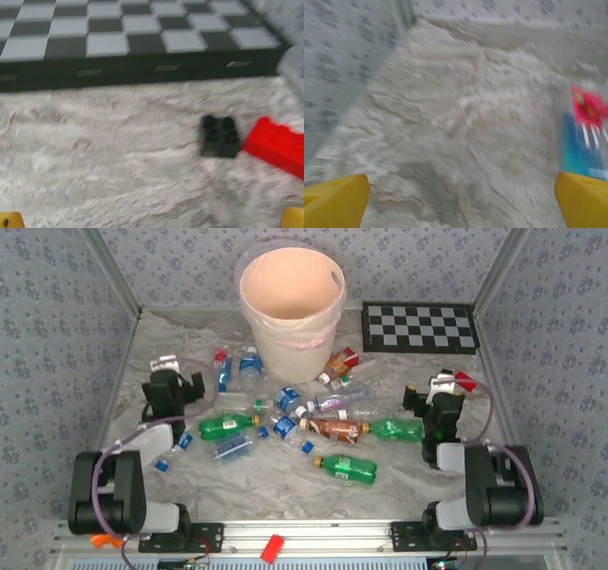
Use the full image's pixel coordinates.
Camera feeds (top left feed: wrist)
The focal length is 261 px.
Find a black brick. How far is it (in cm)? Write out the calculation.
Position in the image: (220, 135)
Edges: (198, 135), (239, 137)
Span in pixels = √((239 − 198)² + (137 − 135)²) = 41 px
Real span ≈ 3.4 cm
Distance = focal length × real span / span in pixels = 261 × 3.4 / 41 = 21.6 cm
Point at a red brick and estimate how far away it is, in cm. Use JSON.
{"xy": [289, 149], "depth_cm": 20.5}
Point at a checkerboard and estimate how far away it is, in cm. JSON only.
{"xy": [116, 31], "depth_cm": 28.0}
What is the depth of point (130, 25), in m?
0.290
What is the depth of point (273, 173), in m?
0.211
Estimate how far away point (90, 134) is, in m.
0.232
